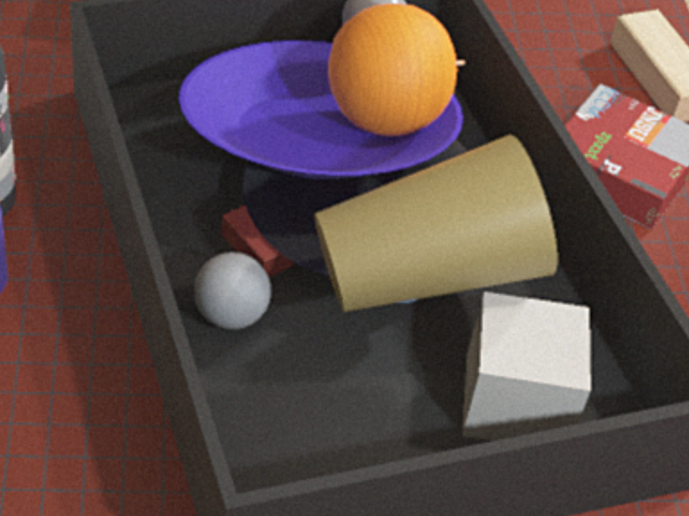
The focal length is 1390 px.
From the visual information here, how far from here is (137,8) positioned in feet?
2.876

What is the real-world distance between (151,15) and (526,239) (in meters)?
0.309

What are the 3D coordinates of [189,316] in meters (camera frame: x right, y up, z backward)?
(-0.088, -0.034, -0.795)

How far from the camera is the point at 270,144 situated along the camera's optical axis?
834 millimetres

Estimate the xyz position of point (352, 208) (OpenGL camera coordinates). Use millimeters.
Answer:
(4, 26, -729)

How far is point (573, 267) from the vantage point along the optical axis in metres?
0.838

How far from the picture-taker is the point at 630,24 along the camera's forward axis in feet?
3.227

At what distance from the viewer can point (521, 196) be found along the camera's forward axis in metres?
0.715

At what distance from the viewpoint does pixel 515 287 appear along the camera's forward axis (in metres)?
0.837

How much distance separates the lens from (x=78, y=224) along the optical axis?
0.838m

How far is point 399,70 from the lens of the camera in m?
0.802

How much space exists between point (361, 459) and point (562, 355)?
0.117m

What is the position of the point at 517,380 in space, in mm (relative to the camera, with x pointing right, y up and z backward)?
(87, -62, -722)

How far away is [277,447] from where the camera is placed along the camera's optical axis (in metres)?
0.742
